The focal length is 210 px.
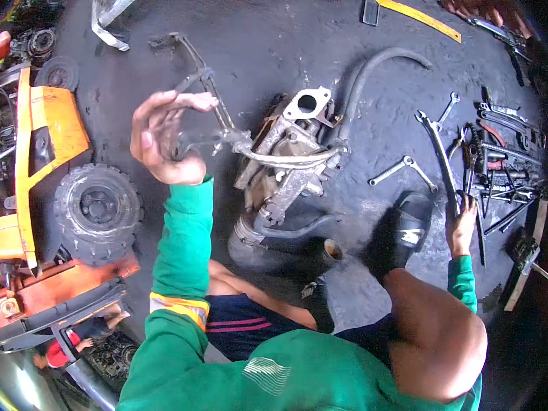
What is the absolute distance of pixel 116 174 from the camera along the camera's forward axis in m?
0.832

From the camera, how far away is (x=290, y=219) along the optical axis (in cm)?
64.5

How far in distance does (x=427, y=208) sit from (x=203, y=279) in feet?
1.867

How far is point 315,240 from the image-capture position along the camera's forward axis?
0.605m

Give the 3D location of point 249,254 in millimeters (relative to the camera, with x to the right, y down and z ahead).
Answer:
(-62, 129, 539)

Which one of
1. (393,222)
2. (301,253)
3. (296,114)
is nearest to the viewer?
(296,114)

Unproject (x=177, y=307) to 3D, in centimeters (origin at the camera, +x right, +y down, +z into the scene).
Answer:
(-14.2, 15.4, 26.8)

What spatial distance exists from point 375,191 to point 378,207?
0.158ft

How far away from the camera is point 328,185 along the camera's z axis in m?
0.573

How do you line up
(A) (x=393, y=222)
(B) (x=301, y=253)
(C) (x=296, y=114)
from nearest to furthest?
(C) (x=296, y=114) → (A) (x=393, y=222) → (B) (x=301, y=253)

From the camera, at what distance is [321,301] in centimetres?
65.3

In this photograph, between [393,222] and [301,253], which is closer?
[393,222]

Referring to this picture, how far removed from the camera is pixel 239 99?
1.905 feet

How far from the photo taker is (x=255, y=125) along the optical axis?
571 mm

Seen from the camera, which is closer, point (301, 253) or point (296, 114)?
point (296, 114)

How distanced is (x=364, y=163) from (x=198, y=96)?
46.3 centimetres

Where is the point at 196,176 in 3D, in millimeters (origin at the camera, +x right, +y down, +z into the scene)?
(-88, -33, 228)

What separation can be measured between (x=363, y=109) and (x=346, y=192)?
23.5 cm

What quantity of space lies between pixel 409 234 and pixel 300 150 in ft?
1.219

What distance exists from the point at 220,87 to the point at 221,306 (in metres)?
0.637

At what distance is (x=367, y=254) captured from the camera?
23.67 inches

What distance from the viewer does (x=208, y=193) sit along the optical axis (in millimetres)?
288
